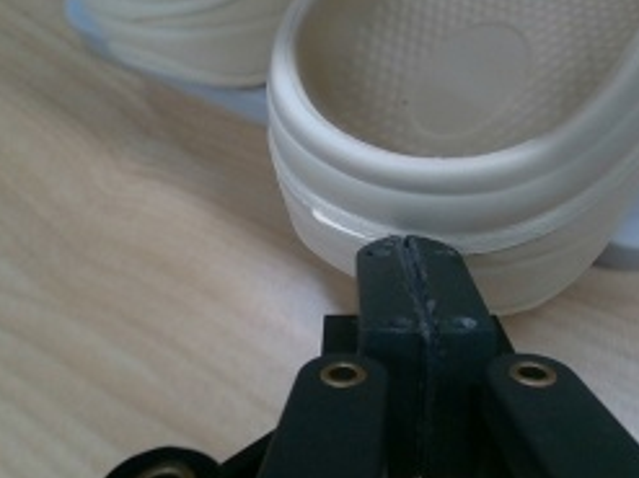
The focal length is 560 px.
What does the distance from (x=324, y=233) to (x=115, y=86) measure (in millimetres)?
139

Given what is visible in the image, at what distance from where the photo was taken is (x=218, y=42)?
0.17m

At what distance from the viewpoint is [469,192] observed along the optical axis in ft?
0.29

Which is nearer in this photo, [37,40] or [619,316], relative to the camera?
[619,316]

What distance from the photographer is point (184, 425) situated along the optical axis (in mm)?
152

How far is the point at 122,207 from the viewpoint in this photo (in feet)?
0.63

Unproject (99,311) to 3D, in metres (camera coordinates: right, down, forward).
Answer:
(-0.066, 0.022, 0.174)

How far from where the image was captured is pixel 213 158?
0.635 feet

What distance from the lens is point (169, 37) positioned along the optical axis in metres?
0.17

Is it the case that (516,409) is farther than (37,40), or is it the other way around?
(37,40)

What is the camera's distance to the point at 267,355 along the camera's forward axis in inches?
6.16

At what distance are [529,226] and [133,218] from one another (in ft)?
0.44

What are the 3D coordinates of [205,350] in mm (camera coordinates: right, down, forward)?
(-32, 32, 161)

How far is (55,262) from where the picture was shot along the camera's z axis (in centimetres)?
18.6

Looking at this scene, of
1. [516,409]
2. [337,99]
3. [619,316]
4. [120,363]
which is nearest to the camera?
[516,409]

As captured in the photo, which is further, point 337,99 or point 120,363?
point 120,363

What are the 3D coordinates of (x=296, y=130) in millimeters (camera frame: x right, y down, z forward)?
(-4, -19, 98)

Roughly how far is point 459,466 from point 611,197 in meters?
0.06

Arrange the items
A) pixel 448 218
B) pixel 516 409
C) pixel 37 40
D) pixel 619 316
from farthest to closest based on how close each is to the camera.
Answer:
pixel 37 40 → pixel 619 316 → pixel 448 218 → pixel 516 409

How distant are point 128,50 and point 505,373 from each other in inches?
6.19

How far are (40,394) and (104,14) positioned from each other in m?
0.11

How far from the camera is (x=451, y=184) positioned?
0.292ft
